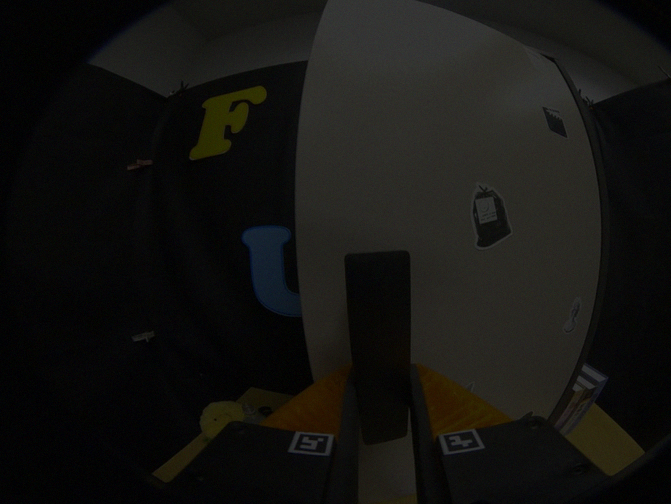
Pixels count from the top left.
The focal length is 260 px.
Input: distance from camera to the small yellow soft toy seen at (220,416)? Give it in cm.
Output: 46.7
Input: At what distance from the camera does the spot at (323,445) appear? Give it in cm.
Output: 6.5
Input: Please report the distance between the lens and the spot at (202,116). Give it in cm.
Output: 73.6
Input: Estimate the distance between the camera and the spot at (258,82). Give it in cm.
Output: 72.0
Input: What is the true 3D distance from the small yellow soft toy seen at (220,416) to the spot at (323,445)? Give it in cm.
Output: 62.3
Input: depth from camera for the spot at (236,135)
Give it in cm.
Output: 72.8
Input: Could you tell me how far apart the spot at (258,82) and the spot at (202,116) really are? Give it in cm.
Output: 23.8
